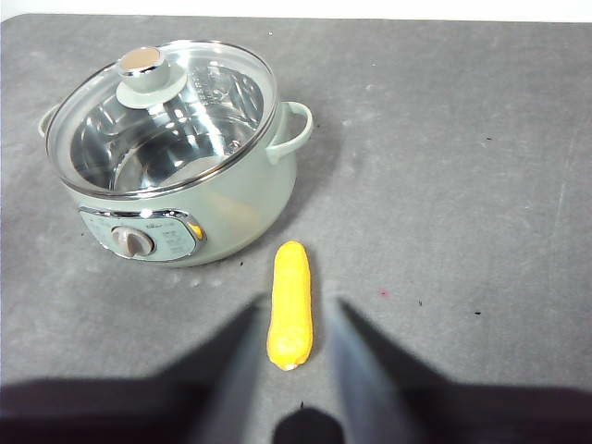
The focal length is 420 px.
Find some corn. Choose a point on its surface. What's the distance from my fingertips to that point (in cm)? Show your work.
Where the fingertips would meet: at (303, 301), depth ≈ 13.4 cm
Corn: at (291, 303), depth ≈ 39.0 cm
Forward = object depth - fingertip depth = 39.0 - 13.4 = 25.6 cm
Right of the fingertips ≈ -1.1 cm
Down from the fingertips ≈ 5.2 cm
Total distance = sqrt(forward^2 + right^2 + down^2) = sqrt(25.6^2 + (-1.1)^2 + 5.2^2) = 26.1 cm
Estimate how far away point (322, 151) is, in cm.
55.9
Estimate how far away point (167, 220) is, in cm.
37.7
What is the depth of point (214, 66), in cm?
47.9
